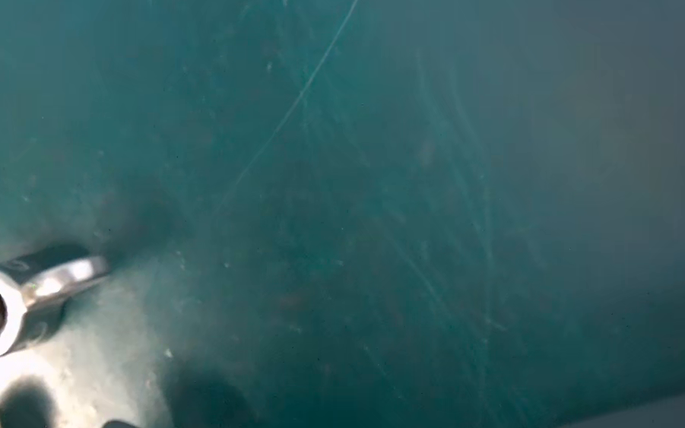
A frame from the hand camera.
the surface at (600, 281) z-depth (centimetres) ... 11.7
depth of the surface at (658, 364) (centimetres) ... 11.6
depth to the surface at (239, 89) (centimetres) ... 11.1
